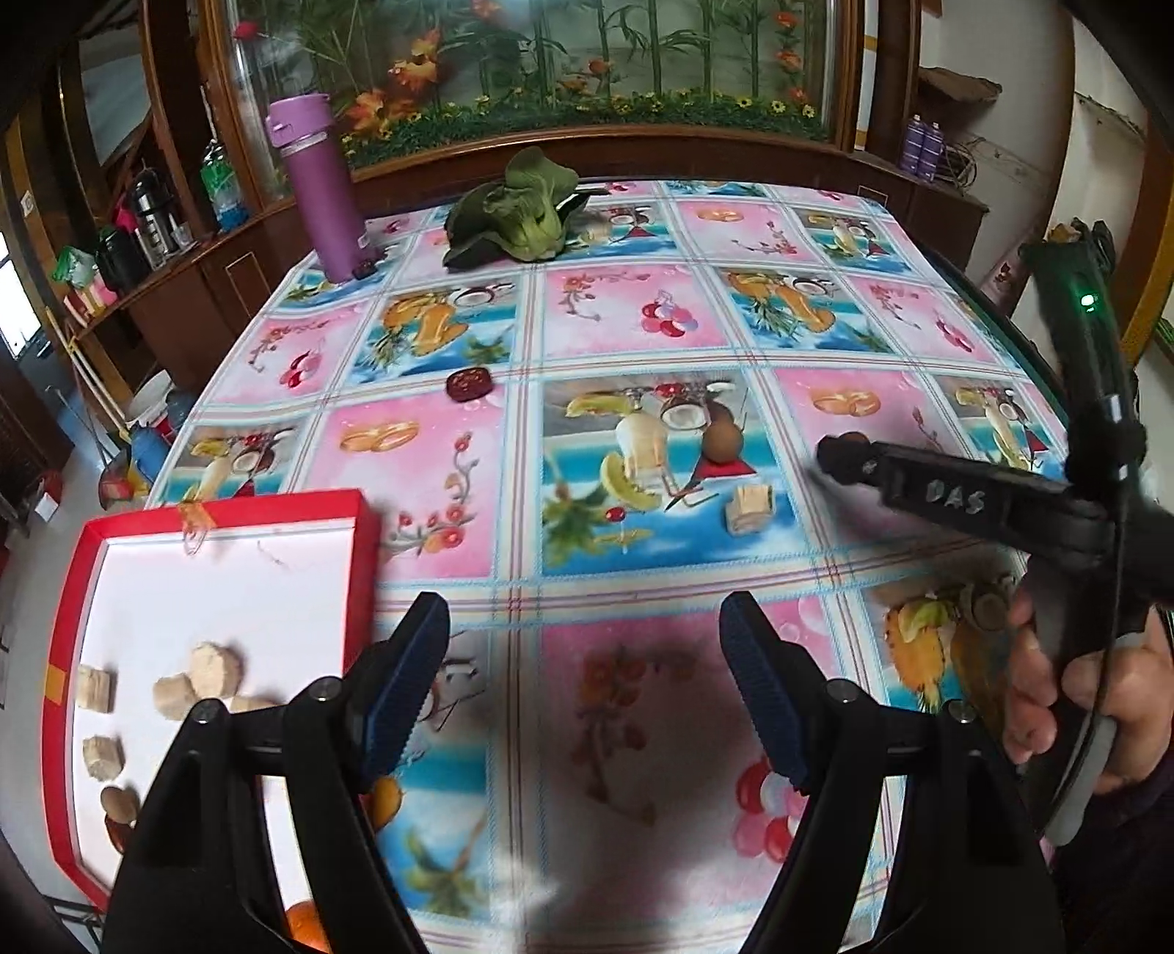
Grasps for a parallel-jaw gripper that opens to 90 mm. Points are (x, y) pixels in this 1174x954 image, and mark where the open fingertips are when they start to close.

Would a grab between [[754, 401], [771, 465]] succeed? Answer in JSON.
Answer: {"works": false, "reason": "misses"}

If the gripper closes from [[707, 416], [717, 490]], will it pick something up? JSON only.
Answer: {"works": true}

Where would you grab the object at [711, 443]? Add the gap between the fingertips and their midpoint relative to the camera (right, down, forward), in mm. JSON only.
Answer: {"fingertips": [[662, 448], [773, 454]], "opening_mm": 58, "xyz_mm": [69, -16, 219]}

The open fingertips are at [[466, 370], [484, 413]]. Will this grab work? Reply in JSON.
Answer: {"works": true}

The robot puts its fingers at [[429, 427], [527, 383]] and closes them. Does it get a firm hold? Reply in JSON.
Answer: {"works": false, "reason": "slips"}

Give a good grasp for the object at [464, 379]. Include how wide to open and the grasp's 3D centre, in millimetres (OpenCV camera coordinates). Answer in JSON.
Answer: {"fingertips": [[440, 383], [508, 397]], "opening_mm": 49, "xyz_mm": [-64, -56, 259]}

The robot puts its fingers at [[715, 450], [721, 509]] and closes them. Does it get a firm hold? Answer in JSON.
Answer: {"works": false, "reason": "finger_hits_object"}

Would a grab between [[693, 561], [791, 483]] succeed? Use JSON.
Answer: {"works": true}

